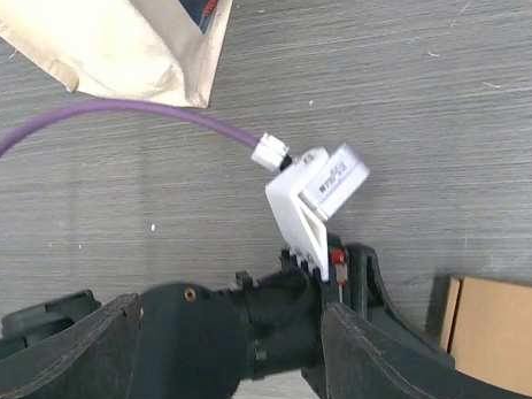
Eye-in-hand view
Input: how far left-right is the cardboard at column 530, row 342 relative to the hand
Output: right by 7.9 in
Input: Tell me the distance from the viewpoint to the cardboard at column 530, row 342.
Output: approximately 11.8 in
